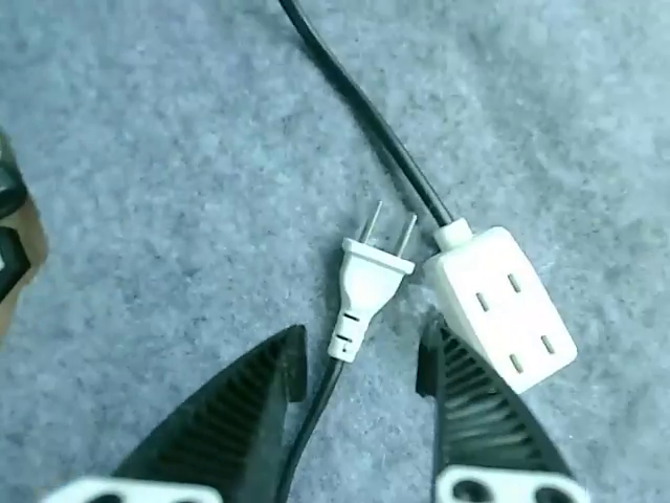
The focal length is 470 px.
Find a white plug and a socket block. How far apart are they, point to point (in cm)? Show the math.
White plug: pixel (369, 277), depth ≈ 15.1 cm
Socket block: pixel (501, 306), depth ≈ 14.4 cm
Difference across the image ≈ 4.1 cm
Depth difference = 15.1 - 14.4 = 0.7 cm
Distance = sqrt(difference across the image^2 + depth difference^2) = sqrt(4.1^2 + 0.7^2) = 4.2 cm
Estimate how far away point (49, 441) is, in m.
0.143
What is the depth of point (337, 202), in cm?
15.8
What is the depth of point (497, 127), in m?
0.167
